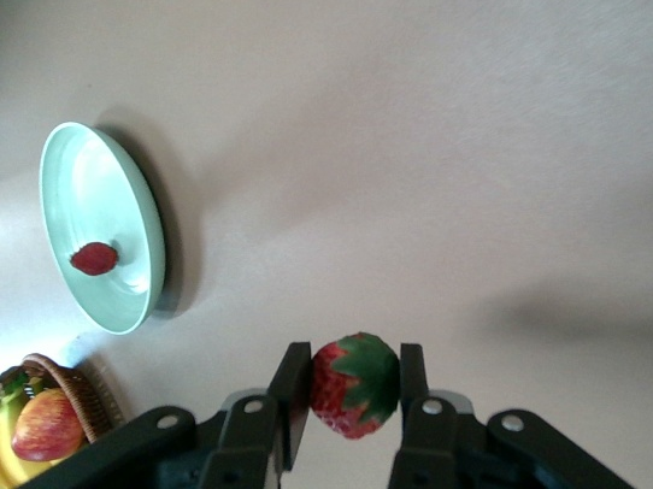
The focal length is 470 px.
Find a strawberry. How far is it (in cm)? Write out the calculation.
Pixel: (353, 384)
Edges: (355, 334), (355, 439)
Apparent size = 439 - 334 = 105 px
True size ~ 3.1 cm
Distance from the camera = focal length * true size / apparent size = 470 * 3.1 / 105 = 13.9 cm
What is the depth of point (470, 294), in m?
0.24
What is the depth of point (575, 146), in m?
0.20
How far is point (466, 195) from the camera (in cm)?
23.5
